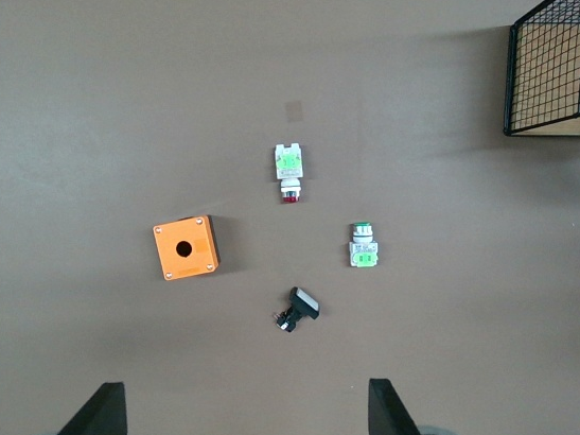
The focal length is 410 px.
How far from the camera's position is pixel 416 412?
642 millimetres

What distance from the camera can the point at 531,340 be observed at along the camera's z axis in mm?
641

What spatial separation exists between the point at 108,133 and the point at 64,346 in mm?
336

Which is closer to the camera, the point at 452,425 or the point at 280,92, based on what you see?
the point at 280,92

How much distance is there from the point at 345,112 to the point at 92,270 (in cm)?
44.5

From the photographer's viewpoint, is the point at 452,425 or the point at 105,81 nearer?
the point at 105,81

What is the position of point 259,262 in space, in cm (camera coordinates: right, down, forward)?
(-4.7, 6.8, 61.9)

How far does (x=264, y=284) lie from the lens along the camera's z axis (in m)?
0.621

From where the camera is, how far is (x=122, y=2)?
58.7 cm

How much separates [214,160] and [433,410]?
1.694ft

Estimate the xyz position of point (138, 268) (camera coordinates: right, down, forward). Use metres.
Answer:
(-0.230, 0.078, 0.613)

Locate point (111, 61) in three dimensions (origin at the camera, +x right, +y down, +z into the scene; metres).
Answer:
(-0.258, -0.226, 0.592)

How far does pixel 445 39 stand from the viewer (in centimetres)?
60.7

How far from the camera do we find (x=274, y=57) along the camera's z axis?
23.61 inches

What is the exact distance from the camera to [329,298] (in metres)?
0.626

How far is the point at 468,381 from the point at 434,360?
0.065 m

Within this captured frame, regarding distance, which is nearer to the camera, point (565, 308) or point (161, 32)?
point (161, 32)

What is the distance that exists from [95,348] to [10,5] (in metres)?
0.517

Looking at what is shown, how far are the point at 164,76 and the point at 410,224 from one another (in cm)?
42.2

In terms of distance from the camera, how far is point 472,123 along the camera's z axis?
61.6 cm

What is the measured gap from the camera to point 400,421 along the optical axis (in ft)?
0.382
